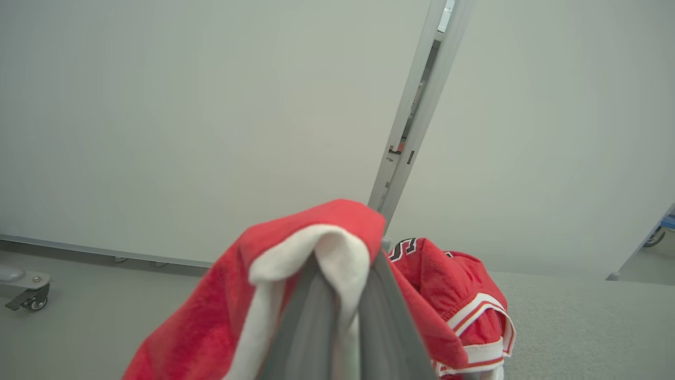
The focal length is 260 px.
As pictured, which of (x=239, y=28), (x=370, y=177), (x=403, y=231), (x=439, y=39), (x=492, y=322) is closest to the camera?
(x=492, y=322)

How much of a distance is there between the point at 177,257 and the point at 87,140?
359mm

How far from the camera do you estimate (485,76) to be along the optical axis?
58.0 centimetres

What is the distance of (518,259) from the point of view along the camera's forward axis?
83.3cm

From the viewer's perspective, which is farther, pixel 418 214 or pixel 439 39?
pixel 418 214

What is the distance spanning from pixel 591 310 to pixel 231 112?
31.85 inches

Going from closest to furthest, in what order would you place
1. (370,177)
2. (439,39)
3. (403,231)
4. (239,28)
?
(239,28), (439,39), (370,177), (403,231)

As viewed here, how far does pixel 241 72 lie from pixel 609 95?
890mm

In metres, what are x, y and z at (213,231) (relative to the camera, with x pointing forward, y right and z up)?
(0.688, -0.332, -0.116)

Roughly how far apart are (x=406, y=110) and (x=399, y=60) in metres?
0.109

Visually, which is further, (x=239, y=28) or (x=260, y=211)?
(x=260, y=211)

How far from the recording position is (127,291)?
645 mm

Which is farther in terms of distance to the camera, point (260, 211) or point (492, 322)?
point (260, 211)

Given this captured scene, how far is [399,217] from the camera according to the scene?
72.8cm

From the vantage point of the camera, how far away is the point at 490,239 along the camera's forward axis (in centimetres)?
78.4

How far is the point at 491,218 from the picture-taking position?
0.751 metres

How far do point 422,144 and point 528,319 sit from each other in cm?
41.0

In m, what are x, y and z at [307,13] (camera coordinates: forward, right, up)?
(0.497, -0.059, 0.339)

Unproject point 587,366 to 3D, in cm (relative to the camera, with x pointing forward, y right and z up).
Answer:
(32.5, 33.7, -24.1)

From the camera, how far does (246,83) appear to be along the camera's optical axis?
1.779 feet

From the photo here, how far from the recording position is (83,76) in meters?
0.499

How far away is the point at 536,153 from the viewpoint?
0.672 meters

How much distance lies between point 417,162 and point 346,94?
0.249 metres
